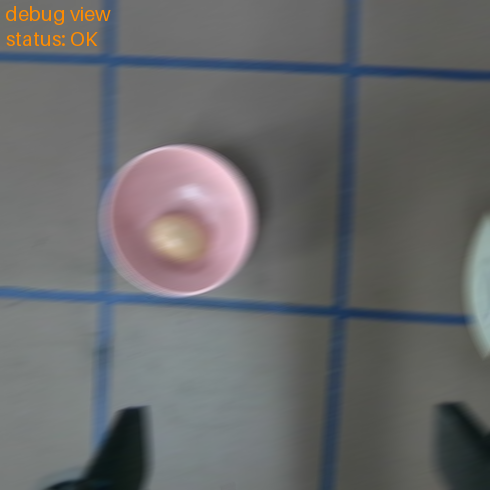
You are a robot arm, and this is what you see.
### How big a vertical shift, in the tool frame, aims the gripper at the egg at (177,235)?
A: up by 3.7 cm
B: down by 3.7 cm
A

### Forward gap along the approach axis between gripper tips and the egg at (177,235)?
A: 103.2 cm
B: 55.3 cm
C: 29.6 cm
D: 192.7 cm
C

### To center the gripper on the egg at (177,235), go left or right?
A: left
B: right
A

